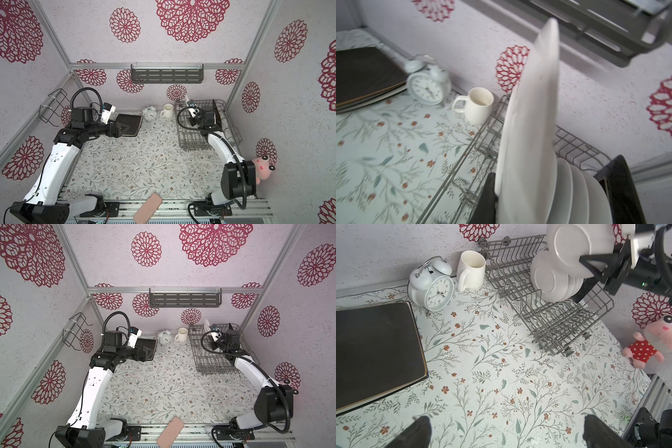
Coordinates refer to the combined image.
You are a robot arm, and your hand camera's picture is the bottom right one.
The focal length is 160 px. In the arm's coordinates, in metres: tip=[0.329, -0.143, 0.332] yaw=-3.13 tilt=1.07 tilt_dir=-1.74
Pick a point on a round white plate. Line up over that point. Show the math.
Round white plate: at (577, 231)
Where the gripper would land: (467, 438)
Gap right in the image ~ 0.156 m
Gap up in the image ~ 0.347 m
Image right, in the arm's axes = (cos(yaw), sin(yaw)) = (cos(-3.13), sin(-3.13)) = (-1.000, -0.012)
Image up, in the arm's axes = (-sin(yaw), cos(yaw)) = (0.012, -1.000)
Move = gap right * image right + gap up * image up = 0.156 * (-1.000, -0.012) + 0.347 * (0.012, -1.000) = (-0.152, -0.349) m
Target = tip + move = (0.329, -0.143) + (-0.152, -0.349) = (0.177, -0.492) m
Length of the move = sqrt((-0.152)**2 + (-0.349)**2) = 0.381 m
Lined up before the move (within 0.02 m)? 0.381 >= 0.02, so no
